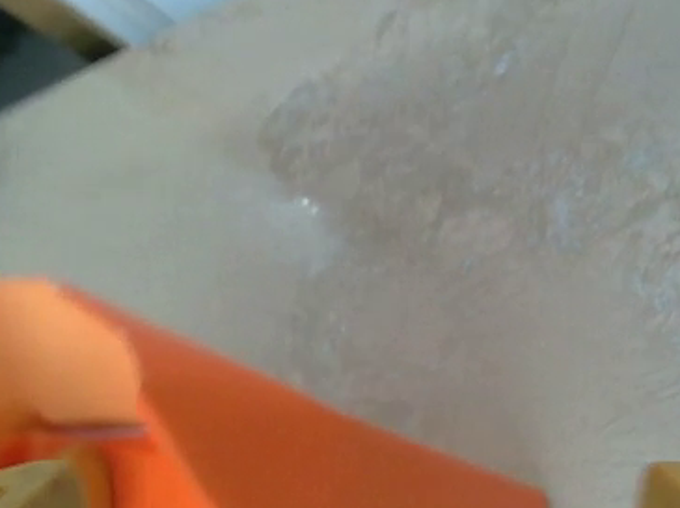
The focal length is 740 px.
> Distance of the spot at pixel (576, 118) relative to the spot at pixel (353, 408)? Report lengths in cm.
18.6
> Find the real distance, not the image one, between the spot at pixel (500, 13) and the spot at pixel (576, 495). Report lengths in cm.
26.2
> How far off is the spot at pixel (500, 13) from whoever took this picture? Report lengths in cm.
41.3
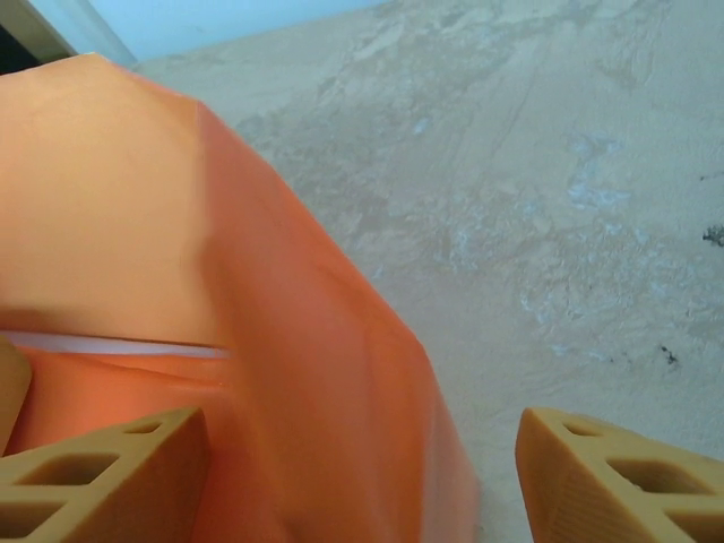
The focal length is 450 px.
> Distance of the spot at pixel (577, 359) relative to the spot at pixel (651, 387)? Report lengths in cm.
3.3
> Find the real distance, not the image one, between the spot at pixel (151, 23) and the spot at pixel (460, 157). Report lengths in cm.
40.7
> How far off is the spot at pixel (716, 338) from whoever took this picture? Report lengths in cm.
20.9
